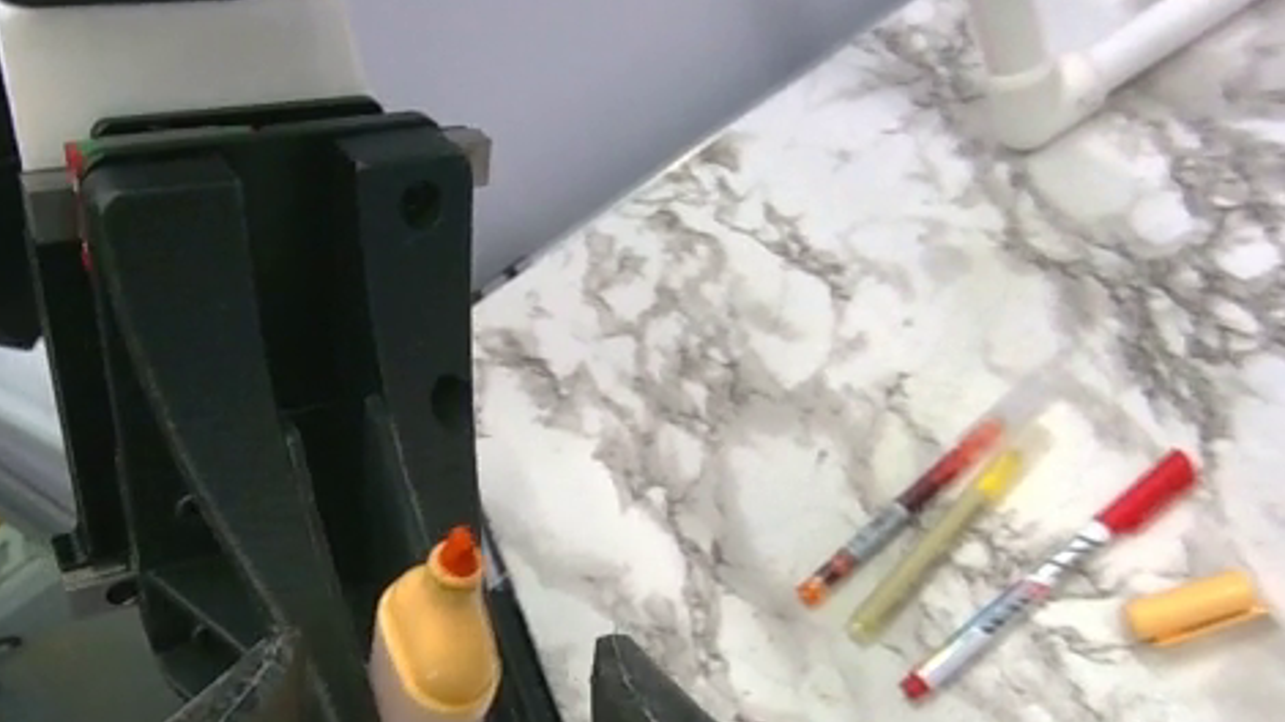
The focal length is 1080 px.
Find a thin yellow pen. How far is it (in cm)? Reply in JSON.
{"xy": [988, 490], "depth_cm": 45.1}
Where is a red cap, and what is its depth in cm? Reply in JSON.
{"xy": [1171, 477], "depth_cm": 41.2}
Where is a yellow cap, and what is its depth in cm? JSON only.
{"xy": [1212, 605], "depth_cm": 37.2}
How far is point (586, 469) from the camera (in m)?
0.589
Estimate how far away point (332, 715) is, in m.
0.166
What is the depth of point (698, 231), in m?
0.643
